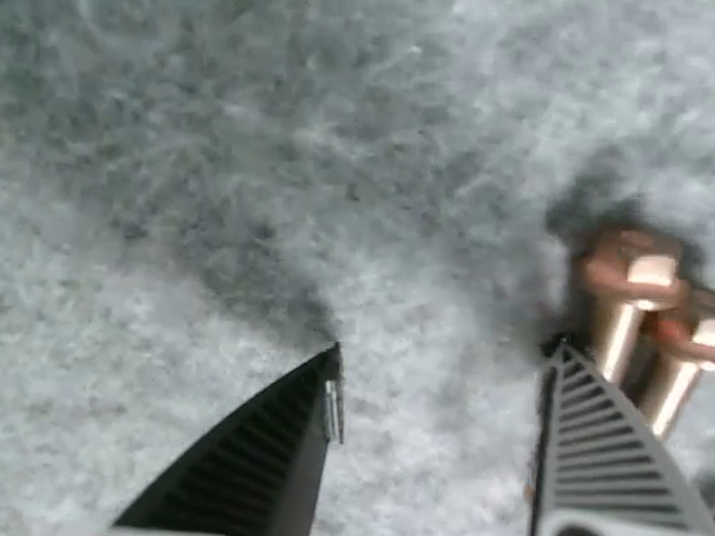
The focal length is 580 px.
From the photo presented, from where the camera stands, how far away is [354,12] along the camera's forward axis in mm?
104

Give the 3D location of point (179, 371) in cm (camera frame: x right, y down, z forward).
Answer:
(-4.0, 2.3, 13.2)

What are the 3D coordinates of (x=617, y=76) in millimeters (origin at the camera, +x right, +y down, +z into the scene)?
(48, -35, 107)

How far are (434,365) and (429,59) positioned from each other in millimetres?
64

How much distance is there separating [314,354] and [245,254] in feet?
0.090

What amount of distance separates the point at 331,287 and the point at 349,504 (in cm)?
5.9

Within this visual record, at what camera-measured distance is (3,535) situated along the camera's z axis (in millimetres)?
150

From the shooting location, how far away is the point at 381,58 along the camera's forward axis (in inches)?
4.21

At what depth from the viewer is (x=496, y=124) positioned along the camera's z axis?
0.111 m

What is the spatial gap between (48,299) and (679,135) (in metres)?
0.132

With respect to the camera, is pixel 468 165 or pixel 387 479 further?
pixel 387 479

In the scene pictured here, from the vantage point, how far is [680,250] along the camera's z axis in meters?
0.115

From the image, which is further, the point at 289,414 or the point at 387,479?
the point at 387,479

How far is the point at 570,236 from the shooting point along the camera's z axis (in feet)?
0.388

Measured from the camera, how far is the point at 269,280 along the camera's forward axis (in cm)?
12.3

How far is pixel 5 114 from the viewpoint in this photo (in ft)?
0.369

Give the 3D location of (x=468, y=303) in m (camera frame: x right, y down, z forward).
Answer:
(0.024, 0.008, 0.124)

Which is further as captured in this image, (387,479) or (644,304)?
(387,479)

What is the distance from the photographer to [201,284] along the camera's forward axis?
0.407ft

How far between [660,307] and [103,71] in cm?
11.5

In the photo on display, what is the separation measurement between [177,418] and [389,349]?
0.053 metres
